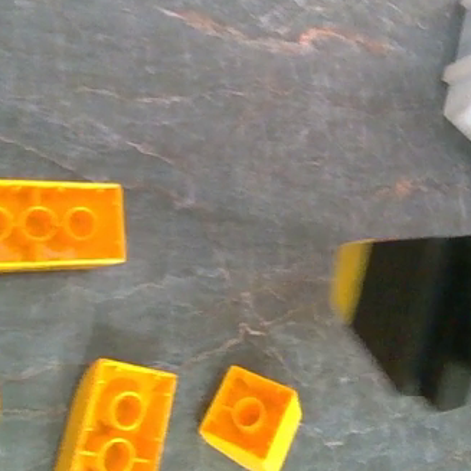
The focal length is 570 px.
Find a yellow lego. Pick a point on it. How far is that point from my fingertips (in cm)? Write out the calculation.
Where the fingertips would meet: pixel (268, 376), depth ~ 9.4 cm
Yellow lego: pixel (254, 416), depth ~ 24.3 cm
Forward = object depth - fingertip depth = 24.3 - 9.4 = 14.9 cm
Right of the fingertips ~ -0.4 cm
Down from the fingertips ~ 7.3 cm
Total distance = sqrt(forward**2 + right**2 + down**2) = sqrt(14.9**2 + (-0.4)**2 + 7.3**2) = 16.6 cm
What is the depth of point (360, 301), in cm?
21.4
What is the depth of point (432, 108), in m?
0.412
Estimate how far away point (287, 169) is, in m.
0.315
